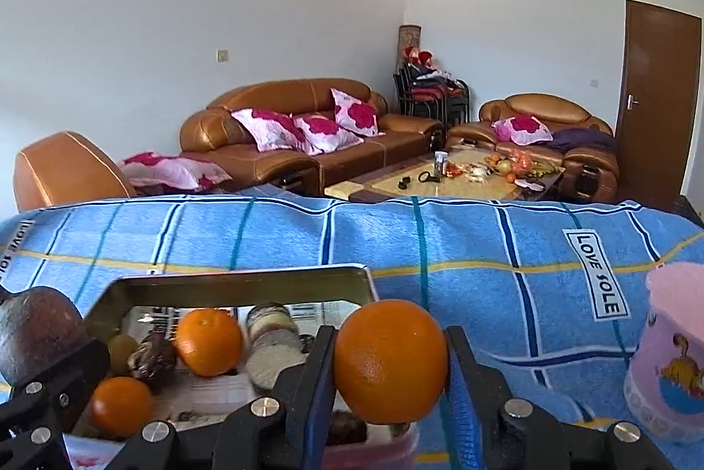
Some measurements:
Ignore everything else; how wide is the orange near (391, 348)?
A. 3.3 centimetres B. 2.3 centimetres C. 4.8 centimetres
-> A. 3.3 centimetres
Which has more distance from the camera: the pink cartoon cup or the blue plaid cloth?
A. the blue plaid cloth B. the pink cartoon cup
-> A. the blue plaid cloth
What depth does the camera see the orange near (391, 348) at?
A. 10.0 centimetres B. 15.8 centimetres
-> A. 10.0 centimetres
